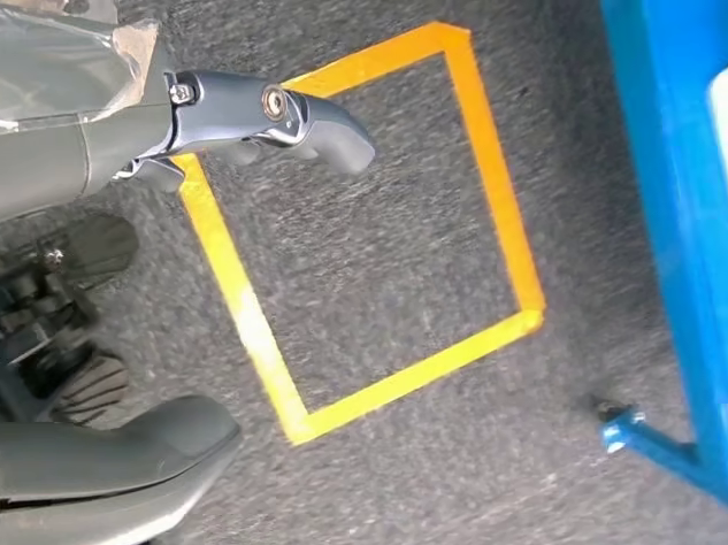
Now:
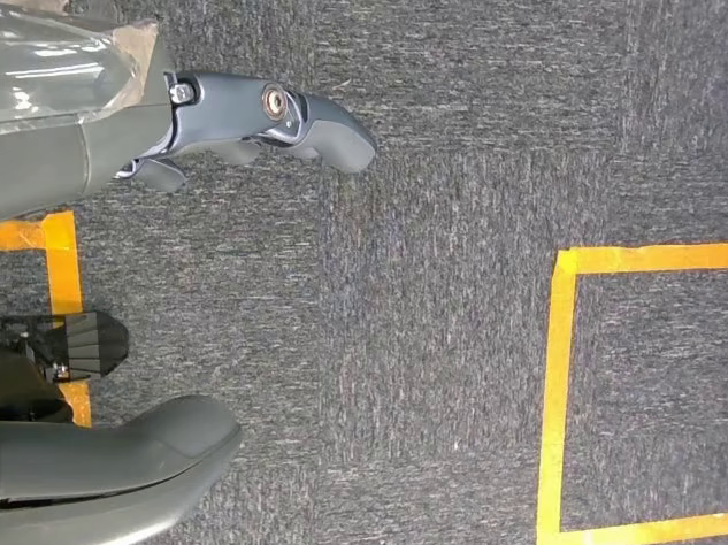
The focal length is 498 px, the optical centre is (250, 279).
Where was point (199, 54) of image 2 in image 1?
out of view
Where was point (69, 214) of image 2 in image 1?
hidden
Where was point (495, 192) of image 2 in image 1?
out of view
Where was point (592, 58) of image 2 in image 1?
out of view
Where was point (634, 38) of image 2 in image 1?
out of view
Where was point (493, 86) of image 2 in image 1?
out of view
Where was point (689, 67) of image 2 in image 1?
out of view
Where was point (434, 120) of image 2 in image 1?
out of view
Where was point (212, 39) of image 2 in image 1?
out of view
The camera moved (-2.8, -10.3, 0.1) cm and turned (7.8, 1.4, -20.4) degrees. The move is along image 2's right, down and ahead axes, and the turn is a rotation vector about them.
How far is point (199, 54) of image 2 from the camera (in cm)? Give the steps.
In image 1: out of view, so can't triangulate
Depth ≈ 60.9 cm
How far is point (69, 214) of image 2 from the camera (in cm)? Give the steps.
In image 1: hidden, so can't triangulate
Depth ≈ 61.2 cm
